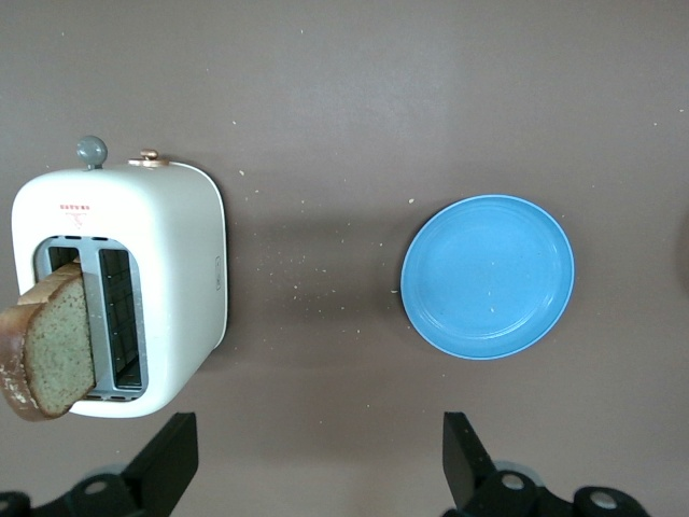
fingertips to the bread slice near [46, 360] along approach axis - 144 mm.
the toaster near [142, 221] side relative to gripper (left/right) - Left.
forward gap from the fingertips along the gripper's pointing direction to the toaster near [142, 221] - 175 mm.
TCP vertical move in camera frame for the toaster near [142, 221] - Up.
